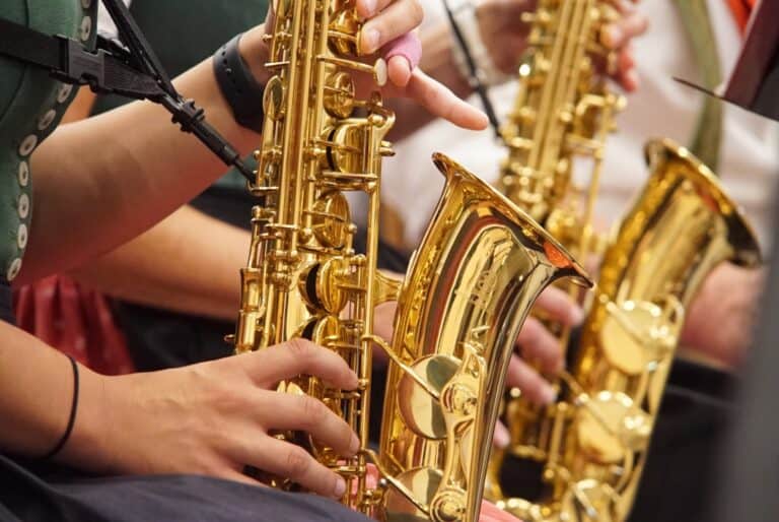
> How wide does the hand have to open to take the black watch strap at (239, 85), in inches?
Approx. 0.9 inches.
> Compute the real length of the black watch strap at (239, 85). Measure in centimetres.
Approx. 5.9 centimetres.
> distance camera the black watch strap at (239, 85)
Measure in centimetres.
Approx. 132.8 centimetres.
